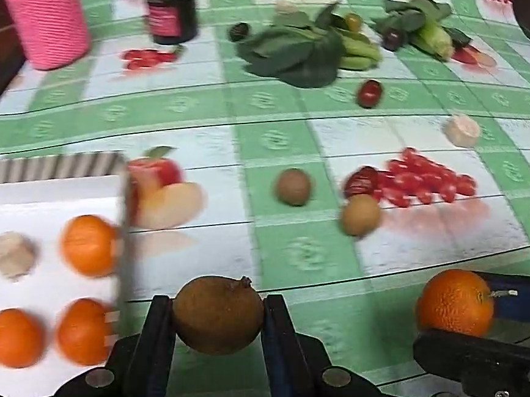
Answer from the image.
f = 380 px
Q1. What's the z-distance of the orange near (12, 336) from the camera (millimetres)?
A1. Roughly 151 mm from the viewpoint.

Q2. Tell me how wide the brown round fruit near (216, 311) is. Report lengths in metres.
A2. It's about 0.026 m across.

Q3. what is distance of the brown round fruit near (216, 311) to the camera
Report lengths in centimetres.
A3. 10.4 cm, roughly.

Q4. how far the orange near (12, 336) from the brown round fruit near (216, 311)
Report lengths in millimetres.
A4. Looks like 111 mm.

